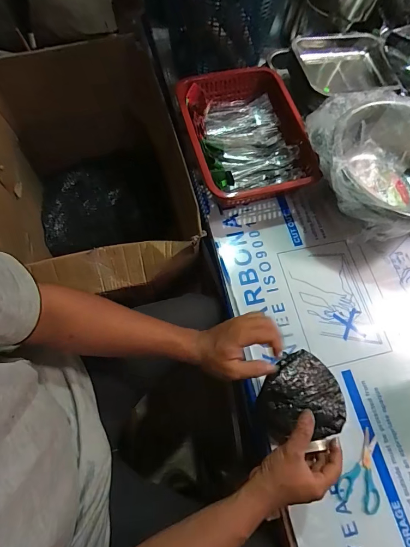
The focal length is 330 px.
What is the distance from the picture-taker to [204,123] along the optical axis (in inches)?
29.01

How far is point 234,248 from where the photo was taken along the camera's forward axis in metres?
0.702

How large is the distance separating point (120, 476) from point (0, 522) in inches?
11.60

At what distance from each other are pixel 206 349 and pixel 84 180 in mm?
918

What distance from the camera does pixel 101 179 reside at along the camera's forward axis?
1143mm

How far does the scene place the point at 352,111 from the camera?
672mm

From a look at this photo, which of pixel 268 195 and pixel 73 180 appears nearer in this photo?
pixel 268 195

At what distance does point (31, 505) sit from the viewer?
30.3cm

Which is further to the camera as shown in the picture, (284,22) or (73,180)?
(73,180)

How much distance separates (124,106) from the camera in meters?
1.053

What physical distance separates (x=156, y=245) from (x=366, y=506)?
23.63 inches

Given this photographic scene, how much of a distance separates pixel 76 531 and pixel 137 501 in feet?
0.458

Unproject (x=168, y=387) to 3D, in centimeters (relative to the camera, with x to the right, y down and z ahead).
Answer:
(-11.1, 34.9, 101.2)

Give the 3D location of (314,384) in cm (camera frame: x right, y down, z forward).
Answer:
(15.3, 15.4, 46.1)

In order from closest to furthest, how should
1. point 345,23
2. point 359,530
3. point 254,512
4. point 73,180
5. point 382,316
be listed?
point 254,512, point 359,530, point 382,316, point 345,23, point 73,180

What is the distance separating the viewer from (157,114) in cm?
102.5

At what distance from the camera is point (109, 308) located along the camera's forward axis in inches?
16.99

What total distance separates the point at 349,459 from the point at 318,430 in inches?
7.07

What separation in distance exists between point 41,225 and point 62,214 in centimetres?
7.9

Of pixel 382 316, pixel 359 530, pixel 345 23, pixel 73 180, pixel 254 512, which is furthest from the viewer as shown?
pixel 73 180

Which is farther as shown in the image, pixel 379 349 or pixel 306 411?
pixel 379 349

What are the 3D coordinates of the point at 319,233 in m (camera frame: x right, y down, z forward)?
(0.252, -0.087, 0.731)

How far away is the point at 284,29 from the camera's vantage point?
0.957m
